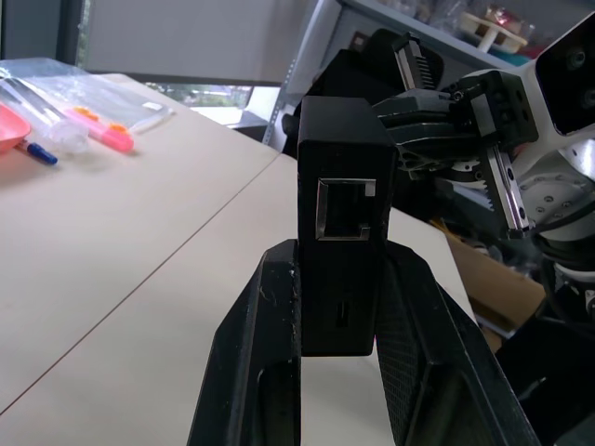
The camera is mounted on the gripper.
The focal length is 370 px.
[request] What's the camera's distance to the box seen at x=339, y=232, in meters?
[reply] Roughly 0.085 meters.
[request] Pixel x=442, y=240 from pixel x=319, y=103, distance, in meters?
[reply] Estimated: 0.712 meters.
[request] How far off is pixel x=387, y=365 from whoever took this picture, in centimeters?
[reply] Around 7.7 centimeters.
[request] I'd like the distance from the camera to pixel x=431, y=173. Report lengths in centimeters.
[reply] Around 20.3 centimeters.
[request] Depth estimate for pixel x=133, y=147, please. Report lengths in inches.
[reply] Close to 20.0 inches.
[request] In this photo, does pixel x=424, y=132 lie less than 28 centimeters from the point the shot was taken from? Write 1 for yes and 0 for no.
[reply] 1
